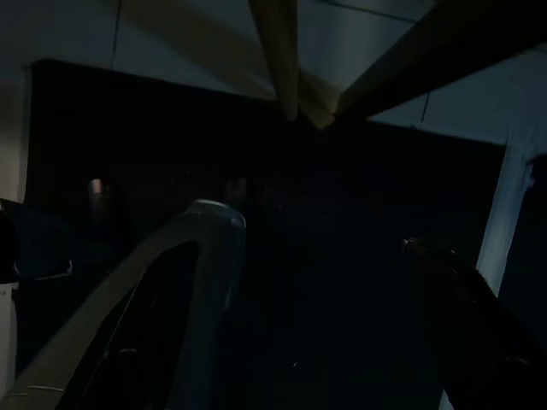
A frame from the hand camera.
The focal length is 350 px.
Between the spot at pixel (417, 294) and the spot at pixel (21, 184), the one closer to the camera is the spot at pixel (417, 294).
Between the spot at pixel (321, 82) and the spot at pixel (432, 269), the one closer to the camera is the spot at pixel (432, 269).
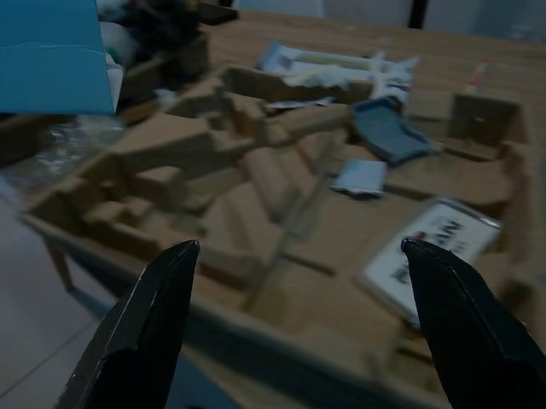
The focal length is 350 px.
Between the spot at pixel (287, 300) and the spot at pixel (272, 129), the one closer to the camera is the spot at pixel (287, 300).
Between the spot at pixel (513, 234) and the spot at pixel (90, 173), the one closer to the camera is the spot at pixel (513, 234).
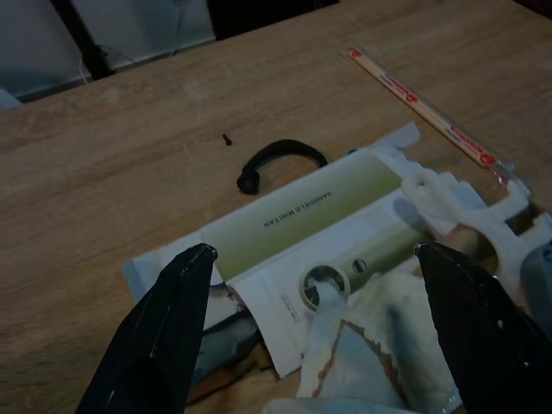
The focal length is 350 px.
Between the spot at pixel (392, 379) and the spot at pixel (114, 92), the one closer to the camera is the spot at pixel (392, 379).
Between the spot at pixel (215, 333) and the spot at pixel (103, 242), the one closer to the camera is the spot at pixel (215, 333).
